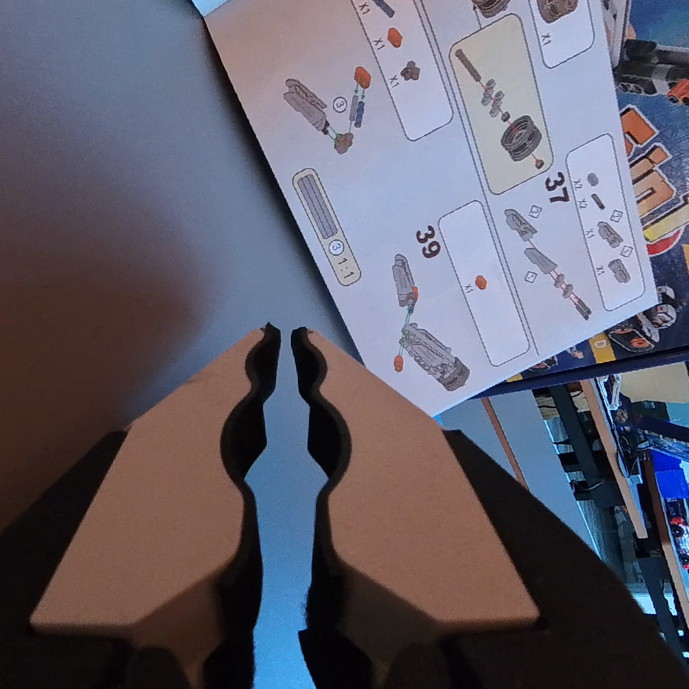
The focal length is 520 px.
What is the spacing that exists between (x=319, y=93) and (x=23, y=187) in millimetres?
116

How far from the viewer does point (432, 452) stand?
92 millimetres

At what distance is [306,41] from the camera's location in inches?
7.42

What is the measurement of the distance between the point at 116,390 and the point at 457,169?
0.497 feet

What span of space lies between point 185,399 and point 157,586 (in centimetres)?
4.2

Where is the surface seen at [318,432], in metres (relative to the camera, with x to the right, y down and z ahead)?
(-0.006, 0.018, 0.105)

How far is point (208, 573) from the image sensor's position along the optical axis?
2.61 inches

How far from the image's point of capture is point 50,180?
11.6cm

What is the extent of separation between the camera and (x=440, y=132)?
0.201m

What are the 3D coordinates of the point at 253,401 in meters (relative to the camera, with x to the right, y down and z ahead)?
(-0.019, 0.012, 0.102)

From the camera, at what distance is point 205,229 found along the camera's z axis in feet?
0.528

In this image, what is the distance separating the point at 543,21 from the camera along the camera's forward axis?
0.633 feet

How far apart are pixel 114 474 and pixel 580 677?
0.070 m

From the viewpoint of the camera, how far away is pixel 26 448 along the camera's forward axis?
9.4 cm

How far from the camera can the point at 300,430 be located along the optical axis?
0.578 feet

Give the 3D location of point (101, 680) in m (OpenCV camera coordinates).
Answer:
(-0.028, 0.038, 0.054)
